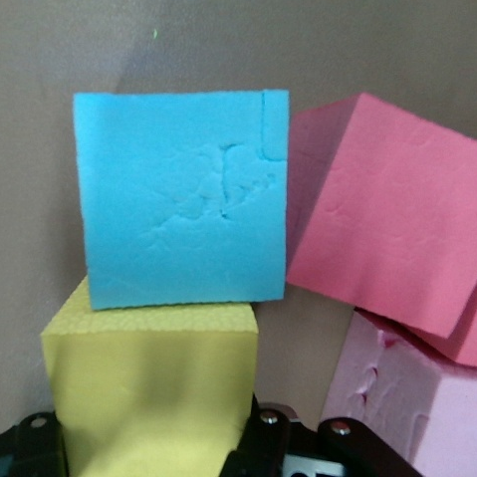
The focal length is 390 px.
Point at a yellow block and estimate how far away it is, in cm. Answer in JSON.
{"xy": [152, 382], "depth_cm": 10.3}
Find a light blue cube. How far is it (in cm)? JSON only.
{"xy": [183, 170], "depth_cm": 9.3}
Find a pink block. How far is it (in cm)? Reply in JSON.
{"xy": [396, 212], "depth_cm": 11.1}
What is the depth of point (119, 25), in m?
0.151
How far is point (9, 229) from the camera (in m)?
0.164
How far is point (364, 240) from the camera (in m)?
0.112
